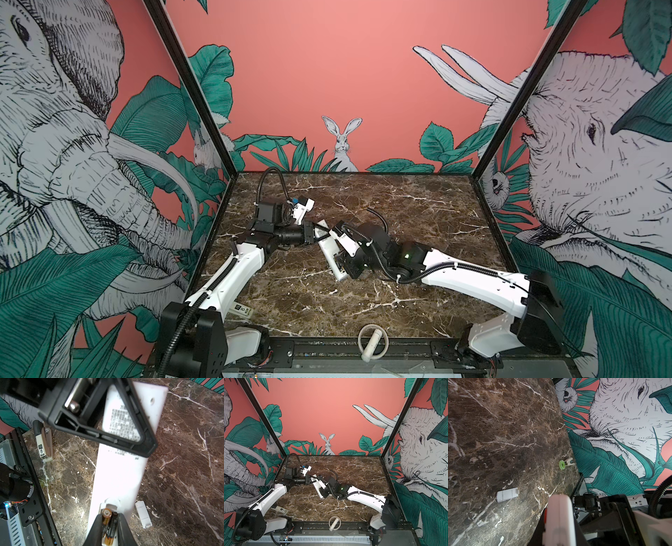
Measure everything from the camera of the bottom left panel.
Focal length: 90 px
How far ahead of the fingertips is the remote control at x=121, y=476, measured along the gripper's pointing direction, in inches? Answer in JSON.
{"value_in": 0.6}
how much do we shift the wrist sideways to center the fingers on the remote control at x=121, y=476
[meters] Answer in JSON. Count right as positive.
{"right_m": 0.013}
